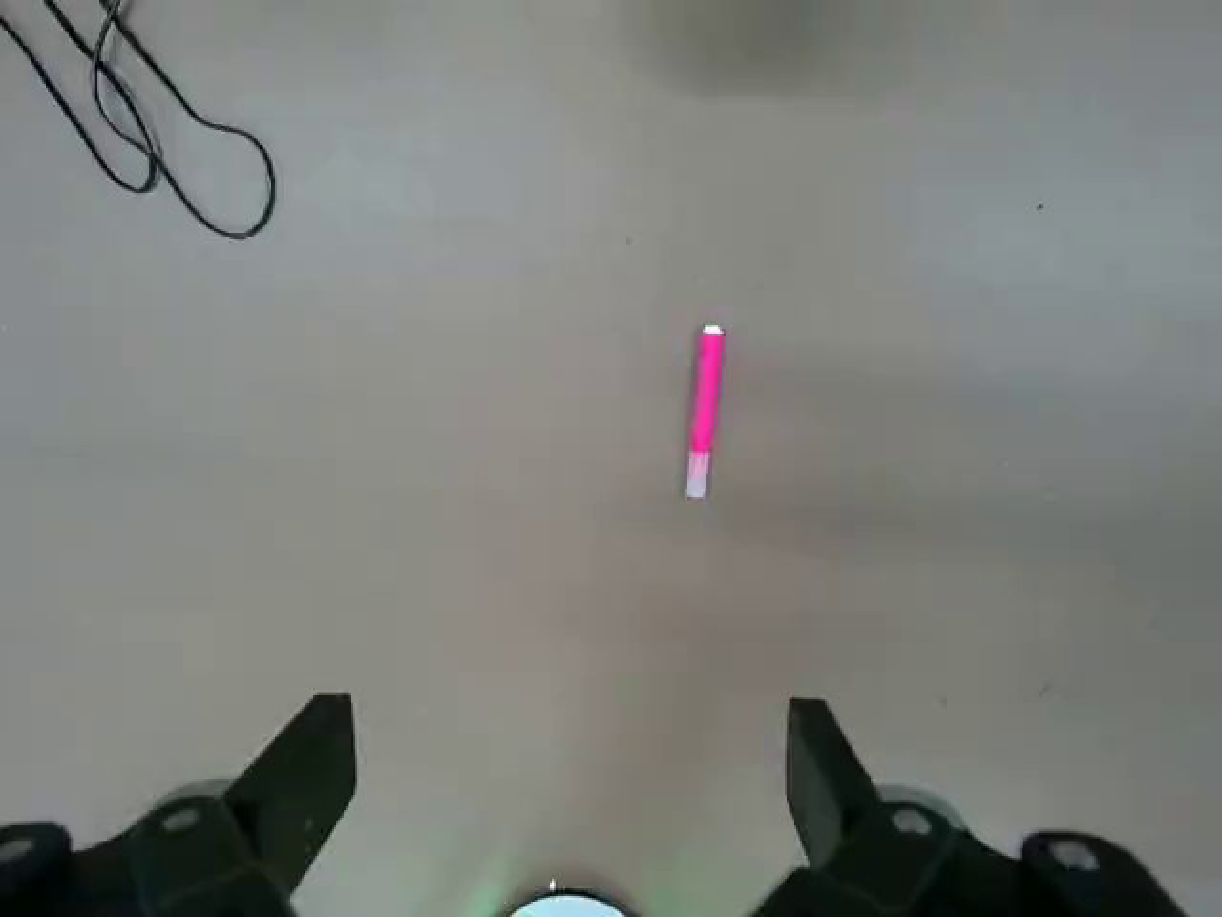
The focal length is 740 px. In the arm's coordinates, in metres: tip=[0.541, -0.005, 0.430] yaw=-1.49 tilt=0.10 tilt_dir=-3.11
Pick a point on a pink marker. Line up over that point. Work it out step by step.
Pink marker: at (711, 335)
Spot straight below the gripper: (616, 410)
Offset right in the image ≈ 0.071 m
Offset up in the image ≈ 0.058 m
Image right, in the arm's axes = (cos(yaw), sin(yaw)) = (cos(-1.49), sin(-1.49)) = (0.081, -0.997)
Image up, in the arm's axes = (-sin(yaw), cos(yaw)) = (0.997, 0.081)
Move = offset right × image right + offset up × image up = 0.071 × (0.081, -0.997) + 0.058 × (0.997, 0.081) = (0.064, -0.066) m
New position = tip + move = (0.541, -0.005) + (0.064, -0.066) = (0.605, -0.071) m
Length of the move = √(0.064² + (-0.066)²) = 0.092 m
Lined up to begin with (within 0.02 m)? 0.092 ≥ 0.02, so no
